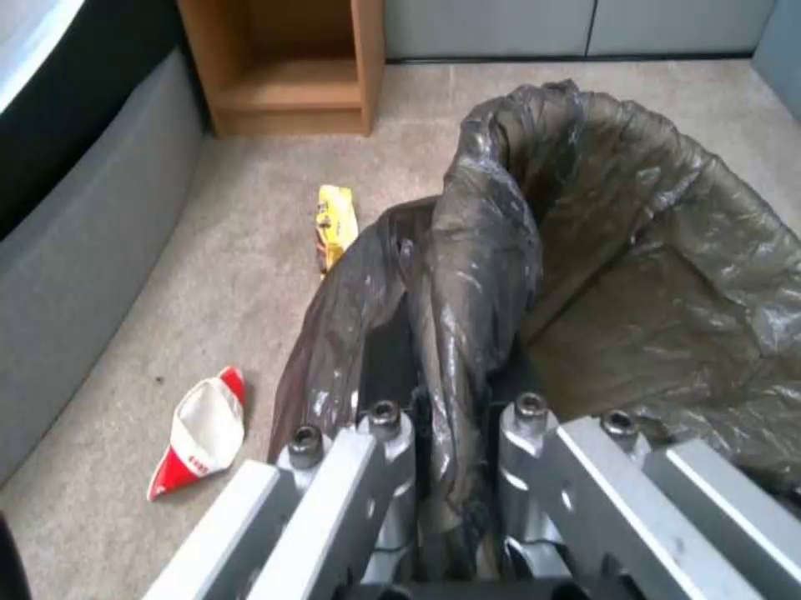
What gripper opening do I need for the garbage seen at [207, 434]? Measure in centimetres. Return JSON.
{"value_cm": 8.2}

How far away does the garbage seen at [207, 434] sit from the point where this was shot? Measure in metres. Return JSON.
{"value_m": 0.512}

